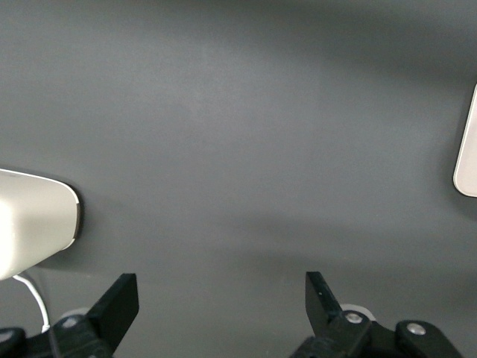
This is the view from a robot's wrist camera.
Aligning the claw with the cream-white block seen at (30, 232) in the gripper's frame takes 30.0 cm to the left and 3.4 cm down.
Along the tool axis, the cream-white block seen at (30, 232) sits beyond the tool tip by 25.5 cm.
